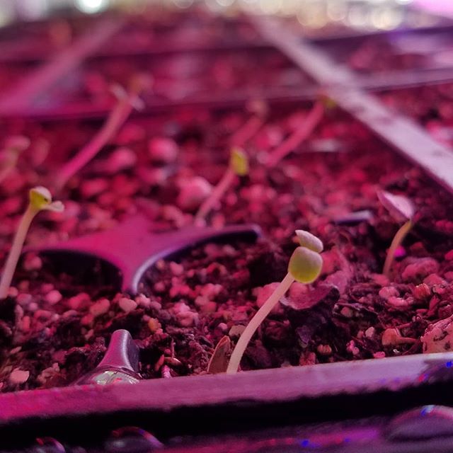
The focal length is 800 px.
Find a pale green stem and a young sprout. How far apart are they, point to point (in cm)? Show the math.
Pale green stem: pixel (257, 323), depth ≈ 11.9 cm
Young sprout: pixel (296, 272), depth ≈ 11.6 cm
Difference across the image ≈ 0.9 cm
Depth difference = 11.9 − 11.6 = 0.3 cm
Straight-line distance = √(difference across the image² + depth difference²) = √(0.9² + 0.3²) = 0.9 cm
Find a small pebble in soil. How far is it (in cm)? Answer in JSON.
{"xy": [193, 193], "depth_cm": 16.7}
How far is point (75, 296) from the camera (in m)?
0.141
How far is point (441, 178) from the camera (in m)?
0.146
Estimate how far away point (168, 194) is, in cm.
17.2
